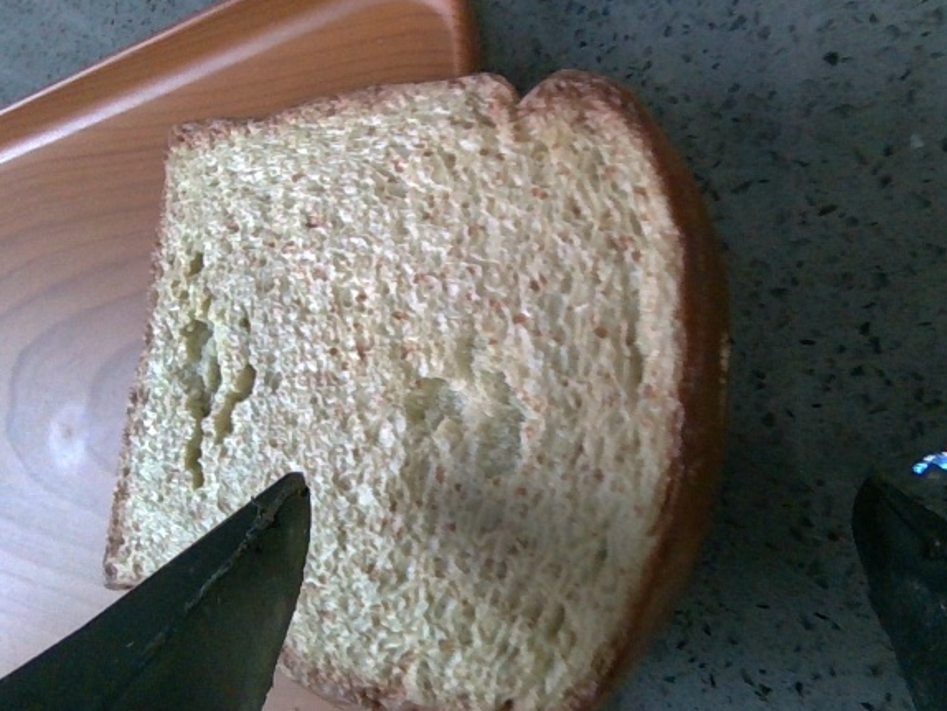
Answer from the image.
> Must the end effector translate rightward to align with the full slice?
No.
